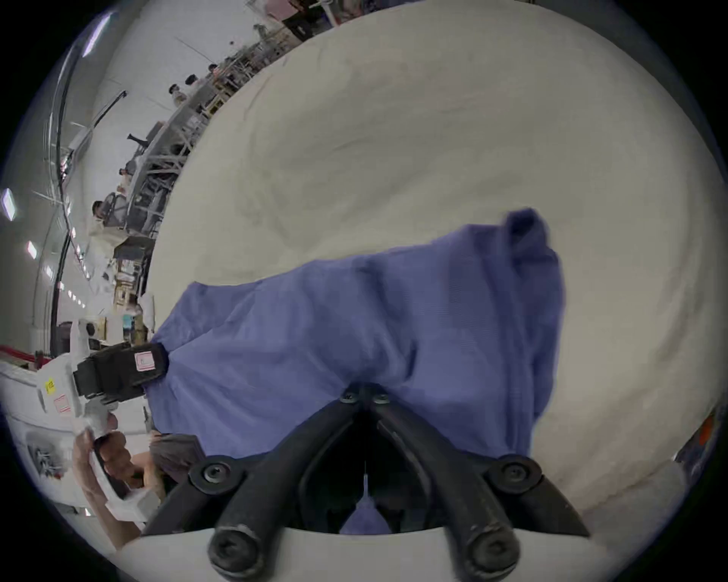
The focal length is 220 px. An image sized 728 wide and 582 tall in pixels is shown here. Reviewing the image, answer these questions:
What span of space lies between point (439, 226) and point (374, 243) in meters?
0.05

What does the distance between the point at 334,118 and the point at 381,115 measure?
0.07m

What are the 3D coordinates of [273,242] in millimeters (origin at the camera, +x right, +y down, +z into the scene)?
(-94, -51, 209)

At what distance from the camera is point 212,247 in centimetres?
28.4

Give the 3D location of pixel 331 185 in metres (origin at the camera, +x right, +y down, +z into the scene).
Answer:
(-0.031, -0.101, 0.188)

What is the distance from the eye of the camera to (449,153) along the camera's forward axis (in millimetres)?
142

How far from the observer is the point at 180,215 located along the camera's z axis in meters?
0.46

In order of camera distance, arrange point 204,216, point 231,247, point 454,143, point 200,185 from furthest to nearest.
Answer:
point 200,185 > point 204,216 > point 231,247 > point 454,143

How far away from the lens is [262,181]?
0.815 ft

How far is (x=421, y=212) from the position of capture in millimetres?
144

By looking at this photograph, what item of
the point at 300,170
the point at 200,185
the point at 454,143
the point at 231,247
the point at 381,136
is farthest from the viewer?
the point at 200,185

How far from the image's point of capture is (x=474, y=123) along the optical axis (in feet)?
0.44

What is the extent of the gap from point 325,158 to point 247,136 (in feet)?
1.00

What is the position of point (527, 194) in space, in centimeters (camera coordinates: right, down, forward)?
(11.3, -6.8, 11.2)

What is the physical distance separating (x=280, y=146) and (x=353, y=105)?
0.396 ft

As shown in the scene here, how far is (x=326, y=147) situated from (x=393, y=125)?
79mm

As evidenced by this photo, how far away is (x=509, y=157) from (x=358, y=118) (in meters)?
0.17

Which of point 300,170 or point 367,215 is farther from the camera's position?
point 300,170

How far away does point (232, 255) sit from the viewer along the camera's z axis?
247mm

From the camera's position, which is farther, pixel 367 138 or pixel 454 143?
pixel 367 138

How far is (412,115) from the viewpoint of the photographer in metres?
0.16

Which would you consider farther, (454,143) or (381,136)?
(381,136)

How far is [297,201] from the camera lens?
0.20 metres
